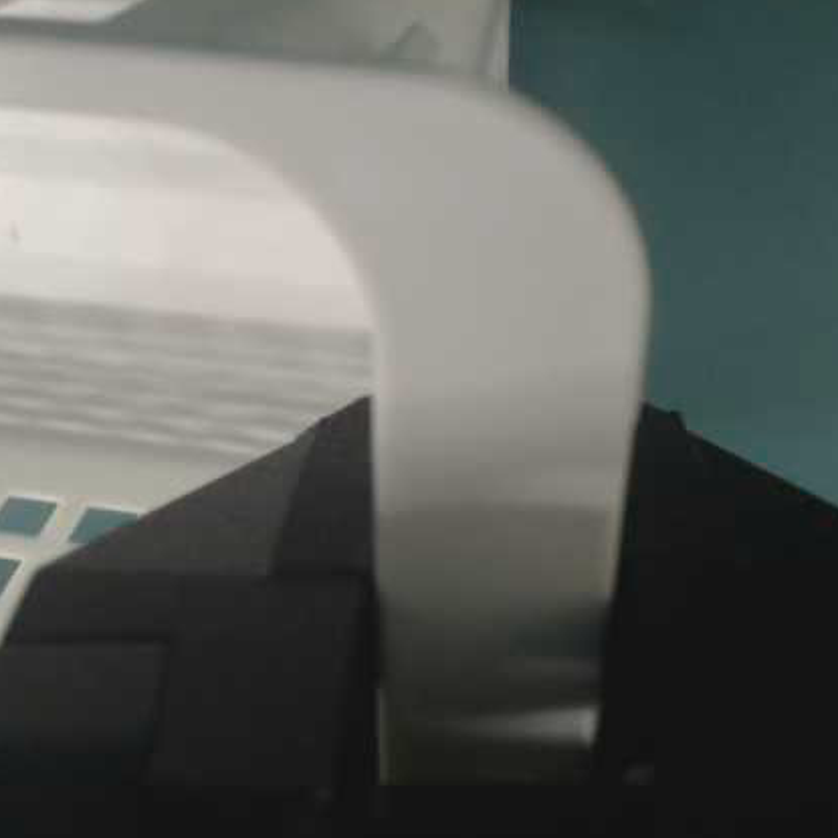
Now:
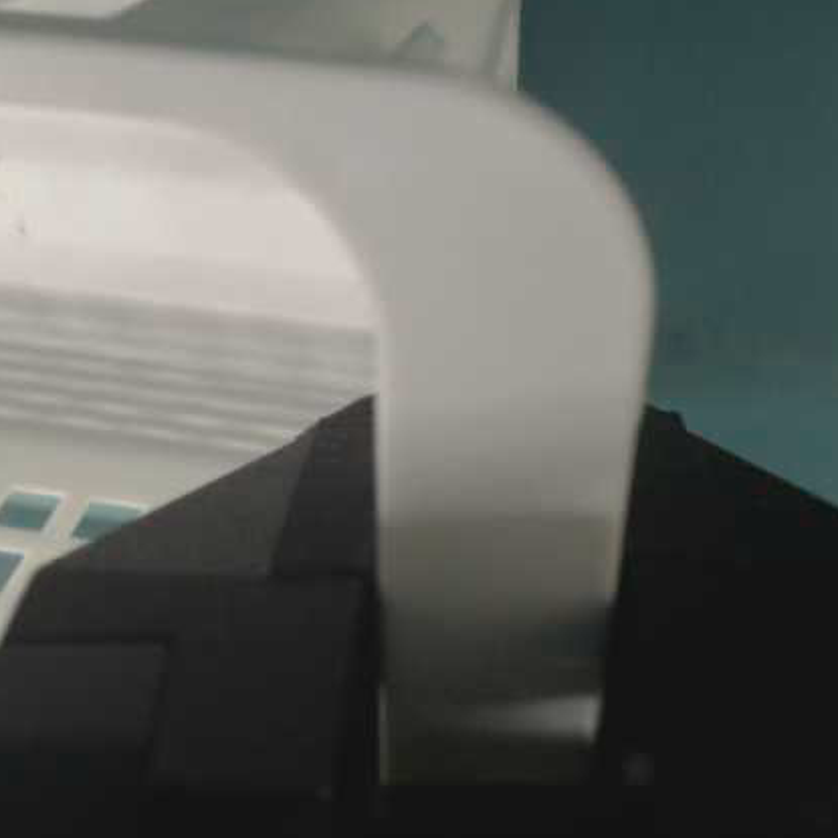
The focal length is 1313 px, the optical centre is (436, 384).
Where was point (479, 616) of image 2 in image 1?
moved
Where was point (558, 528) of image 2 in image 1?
moved
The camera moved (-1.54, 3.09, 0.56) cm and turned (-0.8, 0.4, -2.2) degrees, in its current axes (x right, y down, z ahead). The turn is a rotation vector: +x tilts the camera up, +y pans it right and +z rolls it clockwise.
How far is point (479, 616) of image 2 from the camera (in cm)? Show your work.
In image 1: it moved, so can't triangulate
Depth by eye ≈ 9.7 cm
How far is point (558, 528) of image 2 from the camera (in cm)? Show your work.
In image 1: it moved, so can't triangulate
Depth by eye ≈ 9.3 cm
